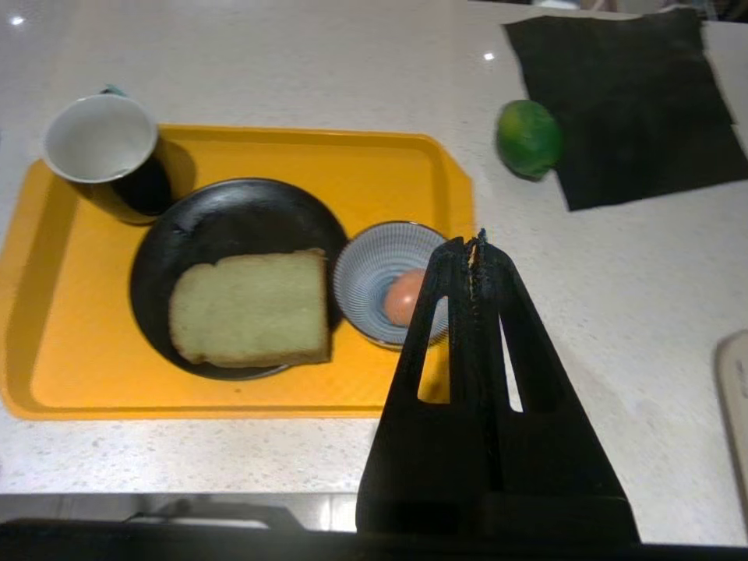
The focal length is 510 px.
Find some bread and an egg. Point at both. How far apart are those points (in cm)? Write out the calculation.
Bread: at (249, 301), depth ≈ 44.6 cm
Egg: at (402, 294), depth ≈ 44.4 cm
Offset across the image ≈ 13.5 cm
Depth offset = 44.6 − 44.4 = 0.2 cm
Total distance = √(offset across the image² + depth offset²) = √(13.5² + 0.2²) = 13.5 cm
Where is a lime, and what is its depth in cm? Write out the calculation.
Location: (530, 137)
Edge pixels: (529, 100), (529, 178)
Apparent span = 178 − 100 = 78 px
Real span ≈ 7.8 cm
Depth = focal length × real span ÷ apparent span = 510 × 7.8 ÷ 78 = 51.0 cm
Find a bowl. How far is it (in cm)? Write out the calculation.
Location: (391, 248)
Edge pixels: (358, 330), (403, 221)
Apparent span = √((403 − 358)² + (330 − 221)²) = 118 px
Real span ≈ 10.9 cm
Depth = focal length × real span ÷ apparent span = 510 × 10.9 ÷ 118 = 47.1 cm
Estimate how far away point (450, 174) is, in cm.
52.1
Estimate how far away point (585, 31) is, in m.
0.657
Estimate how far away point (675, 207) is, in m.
0.567
